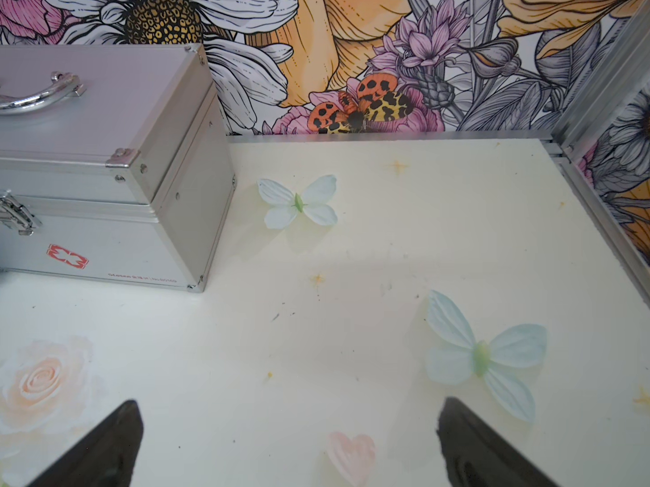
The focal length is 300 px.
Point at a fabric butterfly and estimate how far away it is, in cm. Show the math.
Position in the image: (379, 104)
Endpoints: (308, 120), (397, 93)
Apparent size = sqrt((397 - 308)^2 + (120 - 93)^2) = 93 px
Real size: about 13.3 cm
Distance = focal length * real size / apparent size = 300 * 13.3 / 93 = 42.9 cm
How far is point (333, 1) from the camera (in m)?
0.344
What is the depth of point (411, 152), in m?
0.419
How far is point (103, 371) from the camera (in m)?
0.276
